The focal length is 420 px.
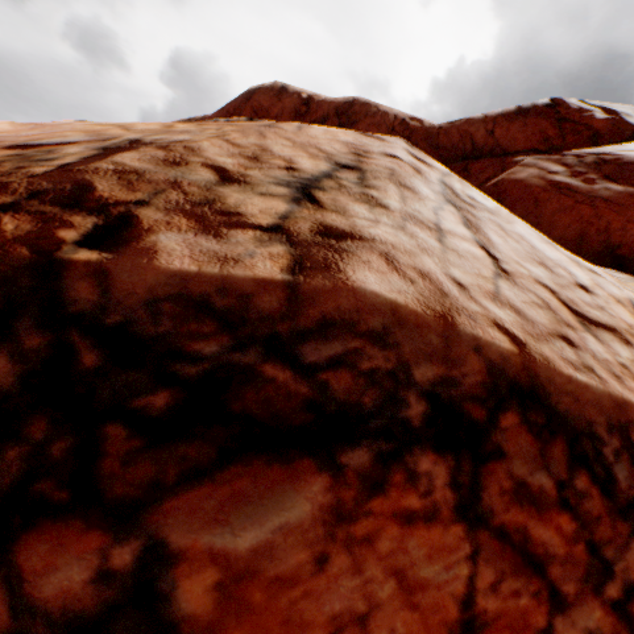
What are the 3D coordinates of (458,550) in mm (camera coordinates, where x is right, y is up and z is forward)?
(876, -1449, 2428)

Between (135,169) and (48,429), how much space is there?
2093 millimetres

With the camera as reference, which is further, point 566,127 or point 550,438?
point 566,127

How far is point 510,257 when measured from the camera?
4.14m

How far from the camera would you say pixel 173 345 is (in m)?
2.37

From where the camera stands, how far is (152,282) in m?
2.46

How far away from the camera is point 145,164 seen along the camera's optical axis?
3560 millimetres

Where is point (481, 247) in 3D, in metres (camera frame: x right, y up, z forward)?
(1.59, 0.66, 3.98)

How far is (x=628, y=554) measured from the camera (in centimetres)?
277

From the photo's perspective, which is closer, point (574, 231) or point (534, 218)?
point (574, 231)

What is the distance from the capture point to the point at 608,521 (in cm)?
282

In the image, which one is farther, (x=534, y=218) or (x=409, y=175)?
(x=534, y=218)

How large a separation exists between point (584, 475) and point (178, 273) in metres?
3.10

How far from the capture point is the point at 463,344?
109 inches

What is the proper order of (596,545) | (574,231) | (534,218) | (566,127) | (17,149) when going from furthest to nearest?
(566,127) → (534,218) → (574,231) → (17,149) → (596,545)

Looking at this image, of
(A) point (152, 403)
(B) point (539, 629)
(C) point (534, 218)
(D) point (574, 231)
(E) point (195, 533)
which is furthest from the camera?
(C) point (534, 218)

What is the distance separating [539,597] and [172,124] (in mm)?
5856

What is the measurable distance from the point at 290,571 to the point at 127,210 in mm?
2419

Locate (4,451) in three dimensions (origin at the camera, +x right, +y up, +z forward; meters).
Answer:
(-1.47, -0.65, 2.11)

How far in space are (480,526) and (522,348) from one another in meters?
1.28

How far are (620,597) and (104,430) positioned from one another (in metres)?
3.55

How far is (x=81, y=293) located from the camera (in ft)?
7.84

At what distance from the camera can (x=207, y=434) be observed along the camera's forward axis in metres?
2.25
